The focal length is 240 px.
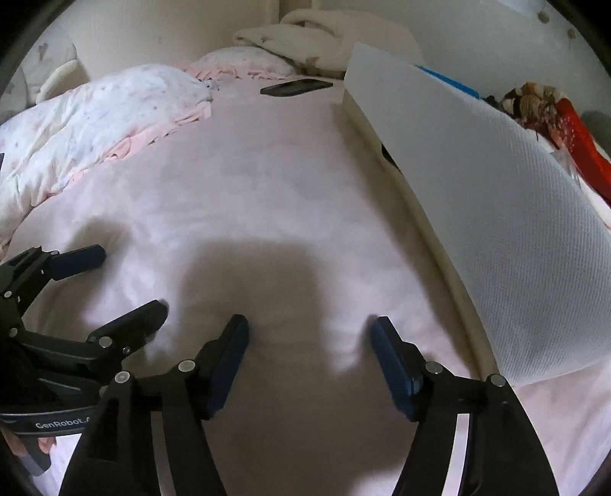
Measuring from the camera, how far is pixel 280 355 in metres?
0.112

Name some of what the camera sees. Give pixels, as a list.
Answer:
- raised textured panel (496, 197)
- dimpled cloth (305, 213)

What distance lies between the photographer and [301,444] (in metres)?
0.086
